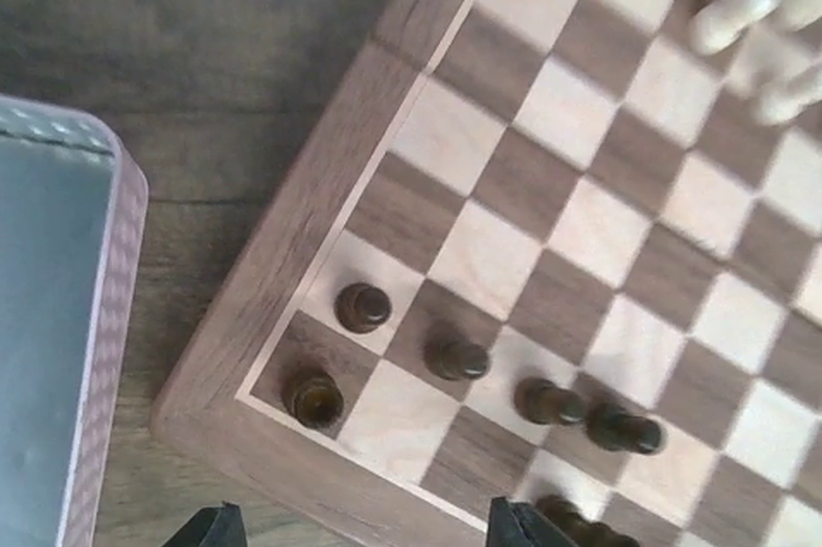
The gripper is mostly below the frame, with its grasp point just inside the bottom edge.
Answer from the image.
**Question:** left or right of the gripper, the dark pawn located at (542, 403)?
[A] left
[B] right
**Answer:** B

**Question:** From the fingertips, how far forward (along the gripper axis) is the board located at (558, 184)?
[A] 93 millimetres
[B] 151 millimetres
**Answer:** B

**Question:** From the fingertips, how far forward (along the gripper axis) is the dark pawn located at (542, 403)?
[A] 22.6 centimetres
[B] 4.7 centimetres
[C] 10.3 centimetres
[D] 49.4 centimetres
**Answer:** C

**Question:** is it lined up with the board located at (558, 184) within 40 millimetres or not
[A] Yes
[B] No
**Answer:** B

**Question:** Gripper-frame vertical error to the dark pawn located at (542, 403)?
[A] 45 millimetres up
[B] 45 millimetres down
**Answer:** B

